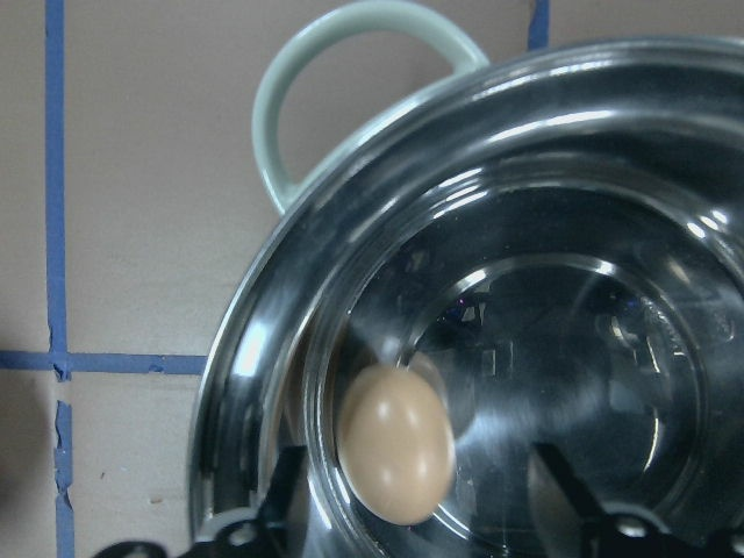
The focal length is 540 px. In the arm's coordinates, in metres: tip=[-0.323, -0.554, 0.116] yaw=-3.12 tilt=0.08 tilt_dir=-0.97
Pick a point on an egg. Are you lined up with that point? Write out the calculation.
Egg: at (393, 433)
Spot straight below the gripper: (414, 437)
Offset right in the picture ≈ -0.008 m
Offset up in the picture ≈ 0.001 m
Picture right, in the arm's axes = (cos(yaw), sin(yaw)) = (cos(-3.12), sin(-3.12)) = (-1.000, -0.022)
Picture up, in the arm's axes = (-sin(yaw), cos(yaw)) = (0.022, -1.000)
Move = offset right × picture right + offset up × picture up = -0.008 × (-1.000, -0.022) + 0.001 × (0.022, -1.000) = (0.008, -0.001) m
Goal = tip + move = (-0.323, -0.554) + (0.008, -0.001) = (-0.315, -0.555) m
Distance to move = √(0.008² + (-0.001)²) = 0.008 m
Lined up (within 0.02 m)? 0.008 < 0.02, so yes
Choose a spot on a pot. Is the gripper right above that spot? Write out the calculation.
Pot: at (528, 229)
Spot straight below the gripper: (414, 437)
Offset right in the picture ≈ 0.046 m
Offset up in the picture ≈ 0.075 m
Picture right, in the arm's axes = (cos(yaw), sin(yaw)) = (cos(-3.12), sin(-3.12)) = (-1.000, -0.022)
Picture up, in the arm's axes = (-sin(yaw), cos(yaw)) = (0.022, -1.000)
Move = offset right × picture right + offset up × picture up = 0.046 × (-1.000, -0.022) + 0.075 × (0.022, -1.000) = (-0.044, -0.076) m
Goal = tip + move = (-0.323, -0.554) + (-0.044, -0.076) = (-0.367, -0.630) m
Distance to move = √((-0.044)² + (-0.076)²) = 0.088 m
Lined up (within 0.02 m)? 0.088 ≥ 0.02, so no
